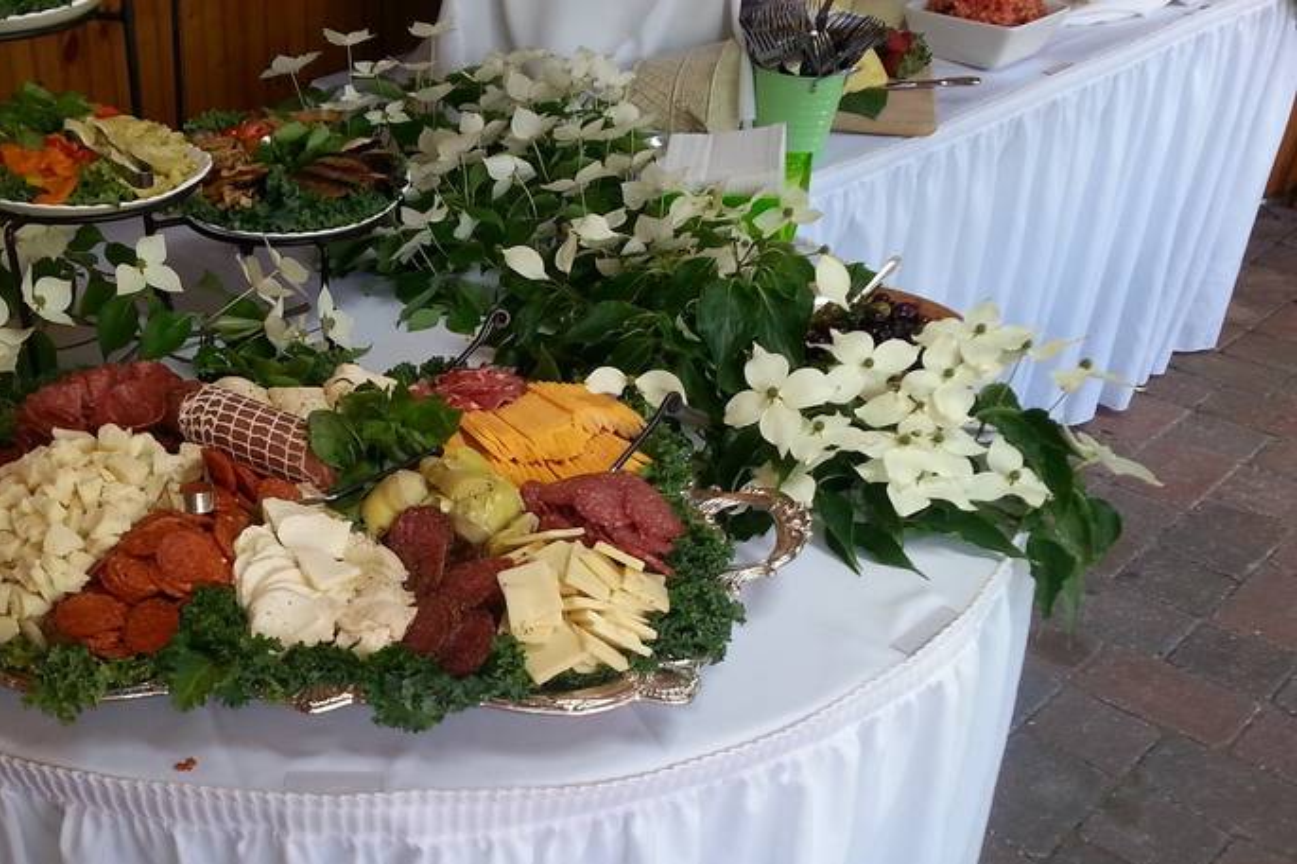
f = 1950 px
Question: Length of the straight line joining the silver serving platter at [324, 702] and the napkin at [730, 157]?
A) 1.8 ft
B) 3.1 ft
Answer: B) 3.1 ft

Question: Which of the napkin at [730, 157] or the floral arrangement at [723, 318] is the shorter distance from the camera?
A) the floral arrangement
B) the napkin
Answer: A) the floral arrangement

